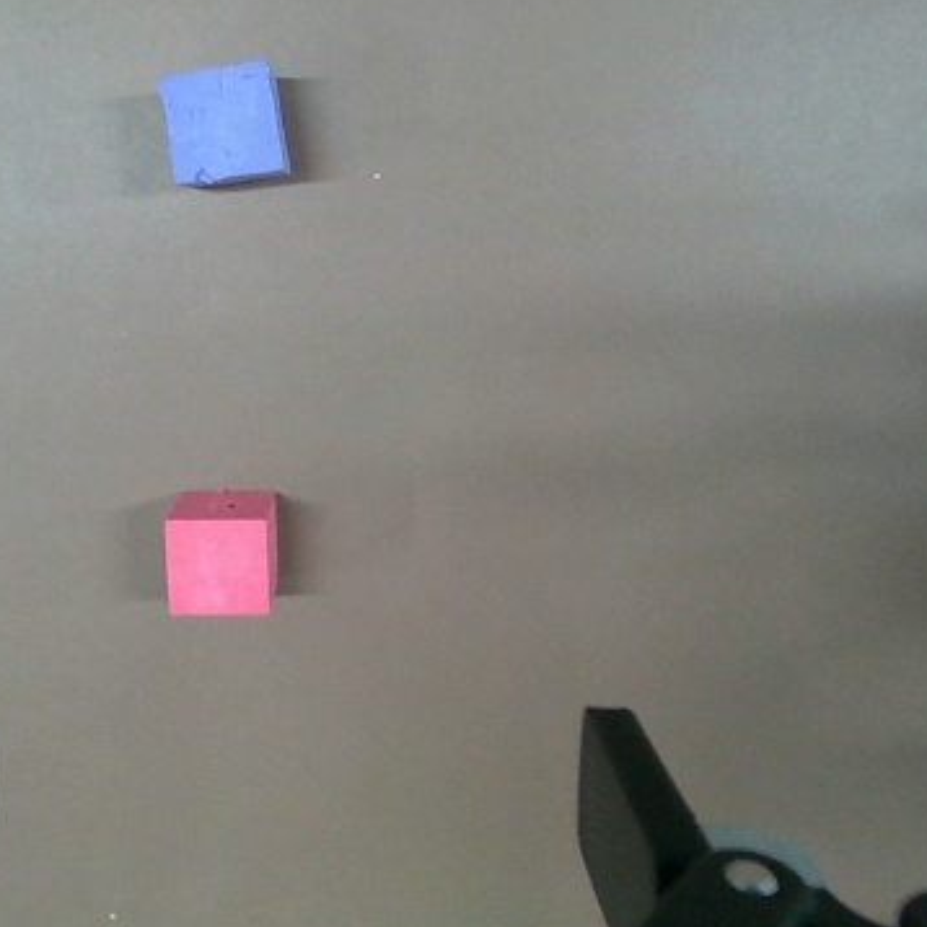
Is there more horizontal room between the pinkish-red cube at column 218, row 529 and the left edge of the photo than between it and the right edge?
no

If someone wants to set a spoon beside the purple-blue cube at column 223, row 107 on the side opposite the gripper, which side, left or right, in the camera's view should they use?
left

